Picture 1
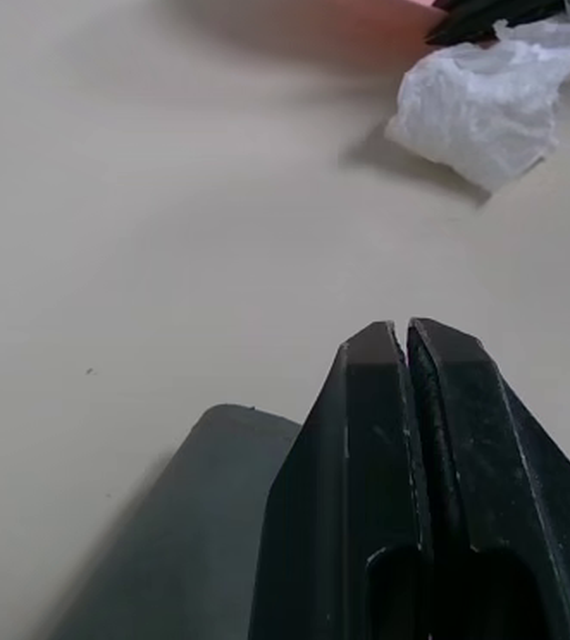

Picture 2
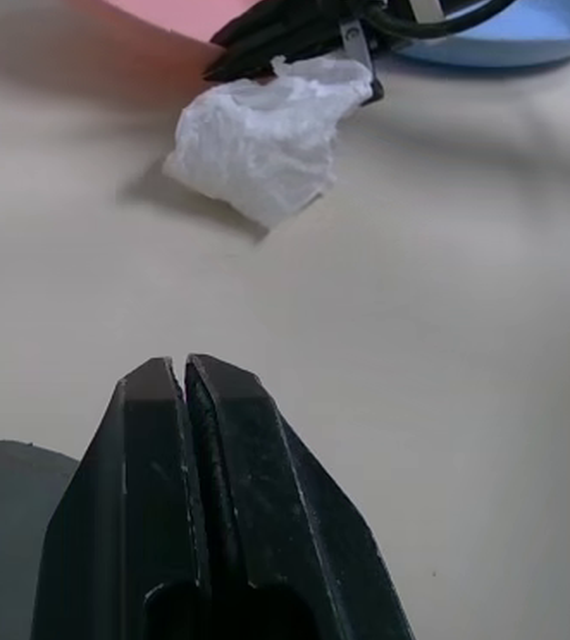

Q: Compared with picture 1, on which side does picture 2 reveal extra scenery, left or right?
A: Right
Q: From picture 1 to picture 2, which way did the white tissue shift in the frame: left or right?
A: Left
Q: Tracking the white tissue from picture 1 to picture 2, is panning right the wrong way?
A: Yes
